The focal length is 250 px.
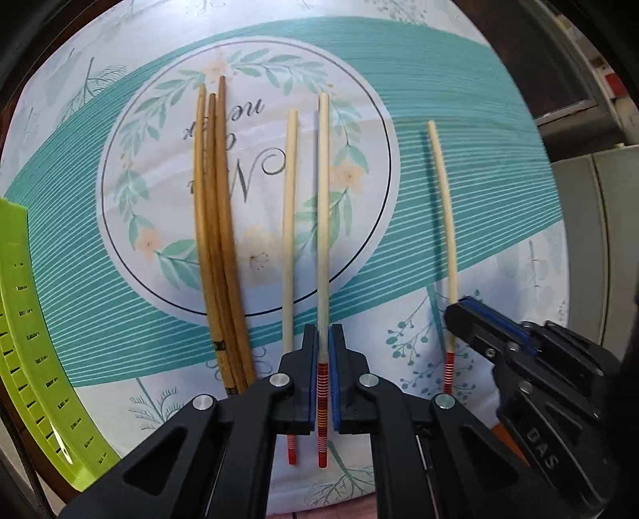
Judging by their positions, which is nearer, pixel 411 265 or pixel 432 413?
pixel 432 413

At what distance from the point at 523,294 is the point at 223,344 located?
24.6 centimetres

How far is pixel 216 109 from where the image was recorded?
0.112m

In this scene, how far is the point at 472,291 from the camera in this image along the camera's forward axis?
0.153m

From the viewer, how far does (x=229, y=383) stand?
0.122 meters

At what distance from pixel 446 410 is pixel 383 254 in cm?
9.5

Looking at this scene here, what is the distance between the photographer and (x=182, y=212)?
11.9 cm

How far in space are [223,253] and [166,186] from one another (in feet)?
0.178

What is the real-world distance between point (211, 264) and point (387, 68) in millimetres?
176

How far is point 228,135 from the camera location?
0.386 ft

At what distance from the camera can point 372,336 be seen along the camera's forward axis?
5.63 inches

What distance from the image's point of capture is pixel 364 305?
0.460ft

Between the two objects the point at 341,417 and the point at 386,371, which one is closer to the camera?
the point at 341,417

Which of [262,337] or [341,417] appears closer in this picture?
[341,417]

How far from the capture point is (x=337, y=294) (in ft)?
0.449

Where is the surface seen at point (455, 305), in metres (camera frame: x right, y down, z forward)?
(0.082, 0.022, 0.129)

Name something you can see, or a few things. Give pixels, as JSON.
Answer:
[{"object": "green slotted basket", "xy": [28, 319]}]

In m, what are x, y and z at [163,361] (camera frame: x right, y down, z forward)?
(-0.098, 0.060, 0.125)
